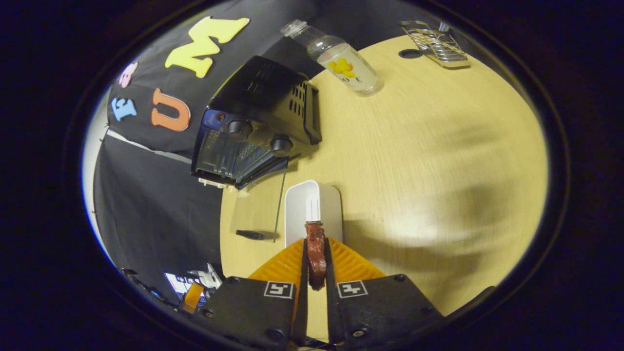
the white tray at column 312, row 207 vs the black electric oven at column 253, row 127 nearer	black electric oven
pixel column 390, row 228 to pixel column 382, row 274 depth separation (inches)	2.7
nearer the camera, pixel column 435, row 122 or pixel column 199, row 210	pixel column 435, row 122
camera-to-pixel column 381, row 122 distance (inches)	7.4
